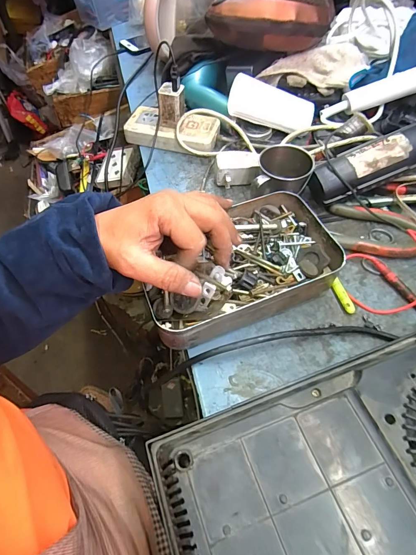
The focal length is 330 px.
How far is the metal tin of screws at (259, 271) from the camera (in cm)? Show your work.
Edge pixels: (148, 306), (330, 232)
True span ≈ 21.4 cm
Span in the image = √((330 − 148)² + (306 − 232)²) = 196 px
Distance = focal length × true span ÷ span in the image = 330 × 21.4 ÷ 196 = 36.0 cm
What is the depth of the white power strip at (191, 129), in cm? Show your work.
Edge pixels: (125, 124), (219, 138)
True span ≈ 15.7 cm
Span in the image = √((219 − 125)² + (138 − 124)²) = 95 px
Distance = focal length × true span ÷ span in the image = 330 × 15.7 ÷ 95 = 54.5 cm
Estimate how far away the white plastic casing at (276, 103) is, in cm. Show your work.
Edge pixels: (229, 92), (313, 120)
True span ≈ 14.0 cm
Span in the image = √((313 − 229)² + (120 − 92)²) = 89 px
Distance = focal length × true span ÷ span in the image = 330 × 14.0 ÷ 89 = 51.9 cm
